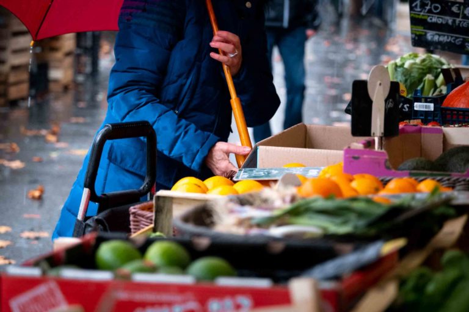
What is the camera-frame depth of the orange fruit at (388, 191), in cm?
438.7
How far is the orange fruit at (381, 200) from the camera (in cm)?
403.1
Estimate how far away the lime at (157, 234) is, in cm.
446.5
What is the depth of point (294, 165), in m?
5.598
